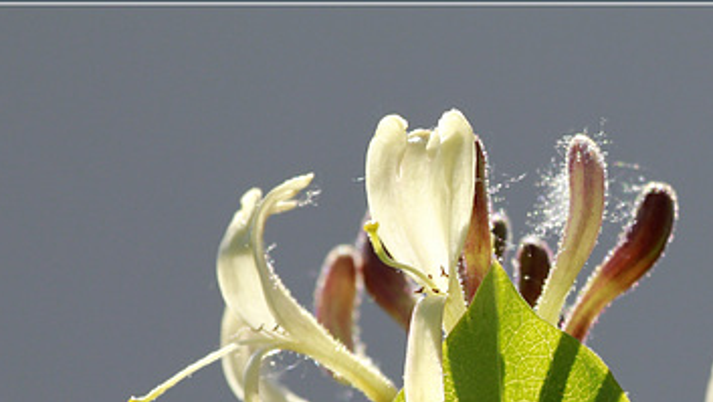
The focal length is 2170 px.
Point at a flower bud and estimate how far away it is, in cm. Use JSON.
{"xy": [477, 233], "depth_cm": 18.3}
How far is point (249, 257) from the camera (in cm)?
19.2
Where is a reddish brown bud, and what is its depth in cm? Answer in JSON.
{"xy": [627, 257], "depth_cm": 20.0}
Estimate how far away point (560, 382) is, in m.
0.168
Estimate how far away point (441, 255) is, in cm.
17.6
